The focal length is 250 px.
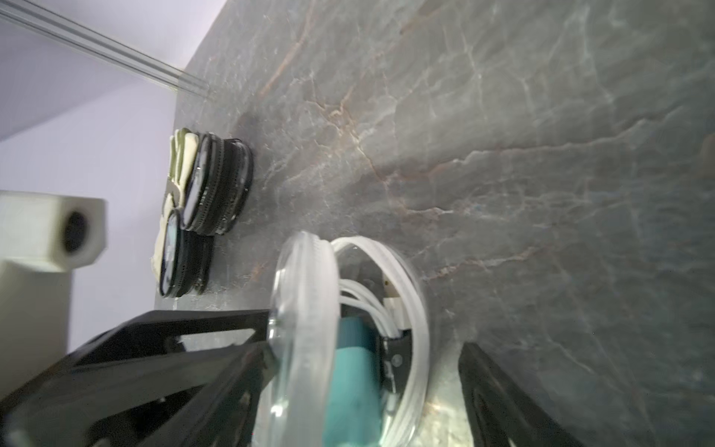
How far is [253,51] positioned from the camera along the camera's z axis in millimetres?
285

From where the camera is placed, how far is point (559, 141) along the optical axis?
0.296 ft

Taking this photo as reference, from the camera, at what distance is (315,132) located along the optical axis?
0.19 m

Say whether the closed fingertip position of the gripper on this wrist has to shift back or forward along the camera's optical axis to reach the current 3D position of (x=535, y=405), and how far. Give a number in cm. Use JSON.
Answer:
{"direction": "back", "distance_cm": 3.1}

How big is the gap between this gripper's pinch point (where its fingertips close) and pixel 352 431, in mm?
28

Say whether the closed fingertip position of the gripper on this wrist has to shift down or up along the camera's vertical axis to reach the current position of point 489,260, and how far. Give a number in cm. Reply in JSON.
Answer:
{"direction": "up", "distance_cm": 3.4}

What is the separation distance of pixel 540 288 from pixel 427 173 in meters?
0.06

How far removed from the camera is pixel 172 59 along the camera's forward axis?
1.771 ft

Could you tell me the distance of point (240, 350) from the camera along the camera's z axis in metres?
0.13

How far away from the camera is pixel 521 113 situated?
99 millimetres

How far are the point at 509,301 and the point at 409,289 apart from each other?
40mm

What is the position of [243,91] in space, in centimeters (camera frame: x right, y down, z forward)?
(-13.5, -13.7, 29.2)

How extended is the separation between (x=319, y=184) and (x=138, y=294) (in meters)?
0.55

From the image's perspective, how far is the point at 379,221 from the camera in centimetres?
14.1

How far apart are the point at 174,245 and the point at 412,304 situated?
0.29 m

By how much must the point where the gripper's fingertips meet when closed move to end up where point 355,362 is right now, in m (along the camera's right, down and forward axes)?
(-0.002, 0.009, 0.014)

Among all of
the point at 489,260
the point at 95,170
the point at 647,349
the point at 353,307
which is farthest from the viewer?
the point at 95,170

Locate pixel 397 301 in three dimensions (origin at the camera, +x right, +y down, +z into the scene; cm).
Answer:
(1.8, 3.8, 11.9)

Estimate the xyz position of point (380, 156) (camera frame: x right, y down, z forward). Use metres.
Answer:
(0.012, -0.033, 0.145)

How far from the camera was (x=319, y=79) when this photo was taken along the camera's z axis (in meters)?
0.19

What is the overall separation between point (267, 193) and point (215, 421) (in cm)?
18.5

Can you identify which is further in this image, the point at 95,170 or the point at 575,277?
the point at 95,170

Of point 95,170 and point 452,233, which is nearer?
point 452,233

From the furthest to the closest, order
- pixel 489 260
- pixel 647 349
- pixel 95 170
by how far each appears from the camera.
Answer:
1. pixel 95 170
2. pixel 489 260
3. pixel 647 349

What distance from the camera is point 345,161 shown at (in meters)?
0.17

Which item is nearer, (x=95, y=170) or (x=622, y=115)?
(x=622, y=115)

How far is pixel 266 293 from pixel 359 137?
0.15 meters
